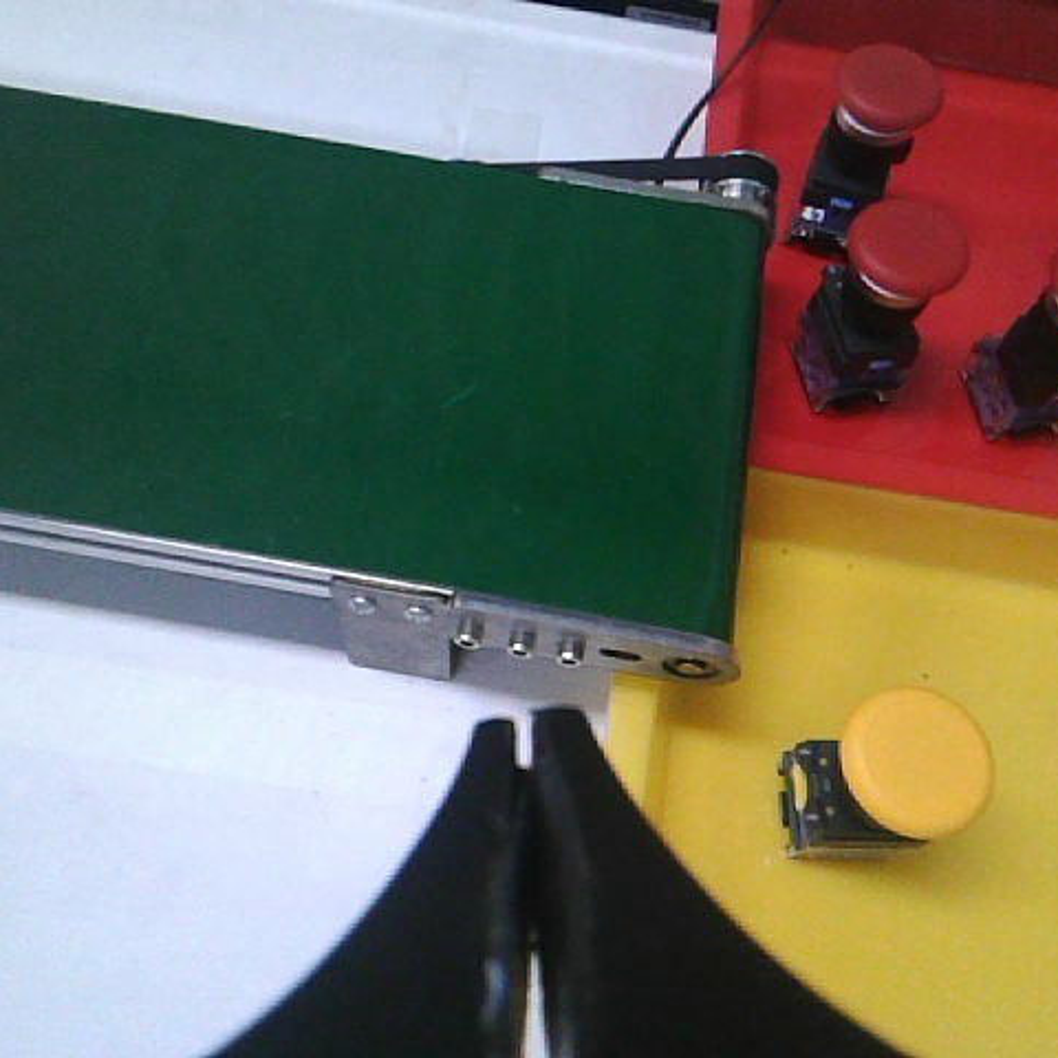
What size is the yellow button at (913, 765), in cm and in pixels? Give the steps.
Real span ≈ 3.7 cm
Endpoints: (867, 812), (967, 712)
Apparent span = √((967 − 867)² + (812 − 712)²) = 141 px
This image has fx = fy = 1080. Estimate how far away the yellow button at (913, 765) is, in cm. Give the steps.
Depth = focal length × real span ÷ apparent span = 1080 × 3.7 ÷ 141 = 28.3 cm
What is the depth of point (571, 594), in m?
0.294
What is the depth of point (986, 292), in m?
0.433
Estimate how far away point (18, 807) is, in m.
0.330
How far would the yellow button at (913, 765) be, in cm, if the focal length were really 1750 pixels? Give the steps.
Depth = focal length × real span ÷ apparent span = 1750 × 3.7 ÷ 141 = 45.9 cm
